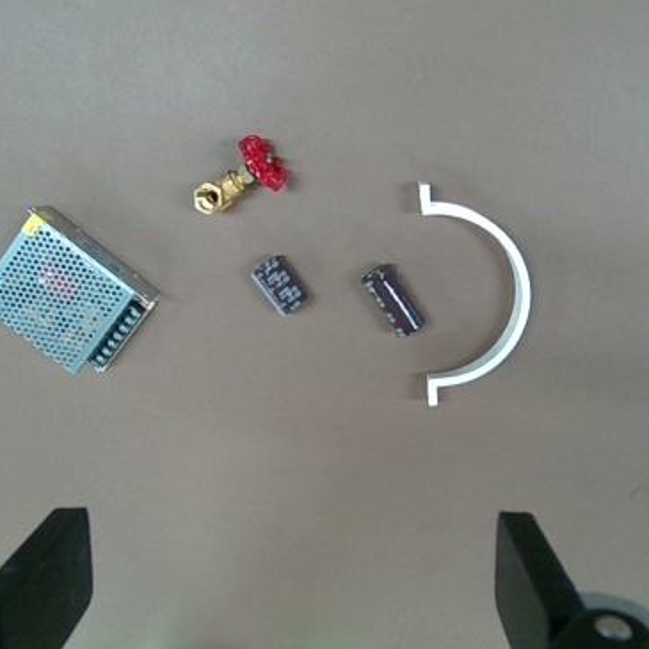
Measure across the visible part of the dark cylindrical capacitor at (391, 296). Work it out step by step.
Actual span ~ 6.7 cm
Opposite edges: (372, 269), (416, 331)
Apparent span = sqrt((416 - 372)**2 + (331 - 269)**2) = 76 px
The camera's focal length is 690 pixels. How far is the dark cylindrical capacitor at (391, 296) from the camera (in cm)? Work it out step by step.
Distance = focal length * actual span / apparent span = 690 * 6.7 / 76 = 60.8 cm
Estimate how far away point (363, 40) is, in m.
0.576
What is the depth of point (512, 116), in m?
0.585
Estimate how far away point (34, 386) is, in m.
0.655
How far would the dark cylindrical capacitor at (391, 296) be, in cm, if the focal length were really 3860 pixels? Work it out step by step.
Distance = focal length * actual span / apparent span = 3860 * 6.7 / 76 = 340.3 cm
